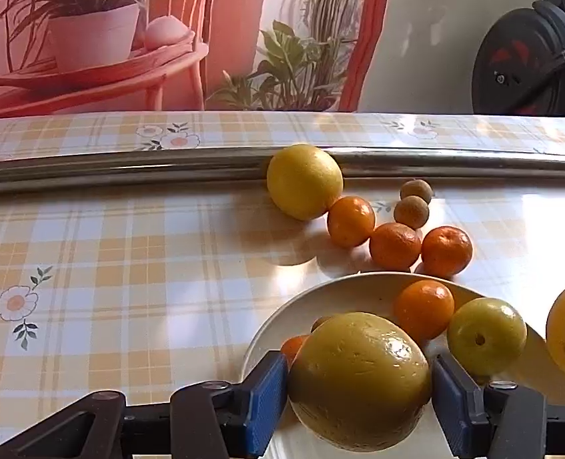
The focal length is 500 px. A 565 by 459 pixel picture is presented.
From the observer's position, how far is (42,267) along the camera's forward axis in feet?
1.062

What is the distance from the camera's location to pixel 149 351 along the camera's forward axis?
282 mm

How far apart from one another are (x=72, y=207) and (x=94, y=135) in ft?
0.402

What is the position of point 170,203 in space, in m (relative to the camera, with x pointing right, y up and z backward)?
(-0.090, 0.021, -0.394)

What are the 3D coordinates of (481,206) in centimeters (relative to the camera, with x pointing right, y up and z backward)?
(18.4, 2.2, -43.8)

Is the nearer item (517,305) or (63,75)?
(517,305)

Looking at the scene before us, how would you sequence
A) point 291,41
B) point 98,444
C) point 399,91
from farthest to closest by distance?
point 399,91, point 291,41, point 98,444

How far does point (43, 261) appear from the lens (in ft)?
1.075

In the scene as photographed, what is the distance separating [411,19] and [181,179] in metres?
1.327

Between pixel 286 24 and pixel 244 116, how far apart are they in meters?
0.457

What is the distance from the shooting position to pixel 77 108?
67.1 centimetres

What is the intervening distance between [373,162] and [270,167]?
0.104m

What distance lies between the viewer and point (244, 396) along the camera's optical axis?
0.355 ft

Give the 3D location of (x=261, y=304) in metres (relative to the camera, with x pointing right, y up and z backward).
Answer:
(-0.014, -0.048, -0.321)

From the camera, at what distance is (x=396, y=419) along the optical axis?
131 mm

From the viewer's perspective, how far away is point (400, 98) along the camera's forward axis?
5.338 feet

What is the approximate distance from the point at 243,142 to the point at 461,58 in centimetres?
136.4

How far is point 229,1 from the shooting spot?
778 millimetres

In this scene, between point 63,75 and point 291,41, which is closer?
point 63,75

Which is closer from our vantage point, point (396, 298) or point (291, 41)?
point (396, 298)

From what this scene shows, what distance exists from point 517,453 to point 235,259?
0.294 m

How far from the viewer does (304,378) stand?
0.140 metres

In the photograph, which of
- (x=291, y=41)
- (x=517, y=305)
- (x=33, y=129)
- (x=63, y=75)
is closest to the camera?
(x=517, y=305)
